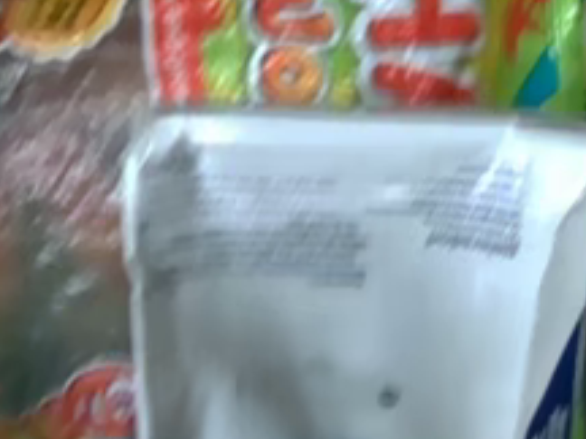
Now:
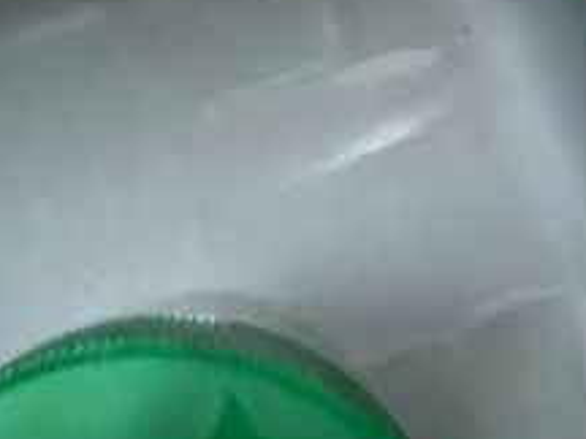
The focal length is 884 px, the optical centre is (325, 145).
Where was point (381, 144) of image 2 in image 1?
out of view
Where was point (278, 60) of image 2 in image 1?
out of view
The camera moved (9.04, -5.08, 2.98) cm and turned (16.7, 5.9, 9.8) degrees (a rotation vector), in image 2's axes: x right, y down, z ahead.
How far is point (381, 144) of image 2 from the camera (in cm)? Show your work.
Match in image 1: out of view, so can't triangulate
Depth ≈ 16.9 cm
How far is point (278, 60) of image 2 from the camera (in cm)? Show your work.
Match in image 1: out of view, so can't triangulate
Depth ≈ 16.9 cm
